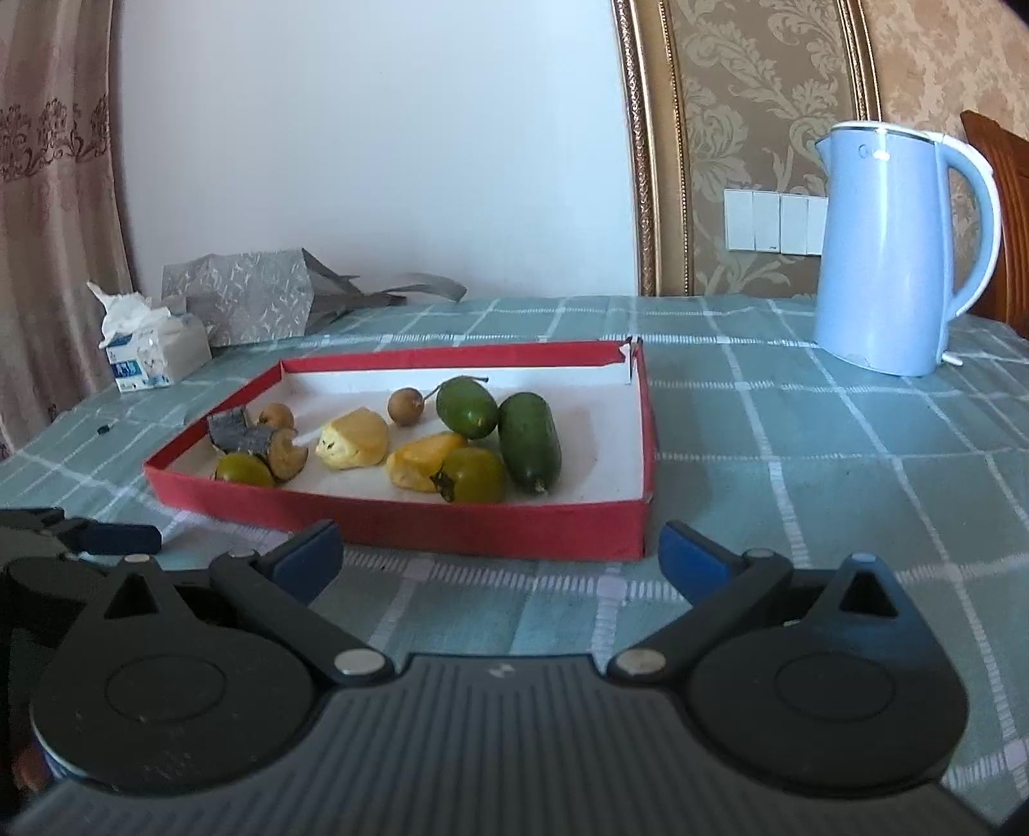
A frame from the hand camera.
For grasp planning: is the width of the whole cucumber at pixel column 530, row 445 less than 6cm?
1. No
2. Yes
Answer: 2
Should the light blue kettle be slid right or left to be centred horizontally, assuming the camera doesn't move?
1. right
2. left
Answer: 2
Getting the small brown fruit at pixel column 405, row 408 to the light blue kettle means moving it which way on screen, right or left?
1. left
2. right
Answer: 2
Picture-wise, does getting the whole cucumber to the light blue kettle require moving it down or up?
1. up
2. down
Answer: 1
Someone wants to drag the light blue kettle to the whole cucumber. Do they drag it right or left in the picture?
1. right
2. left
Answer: 2
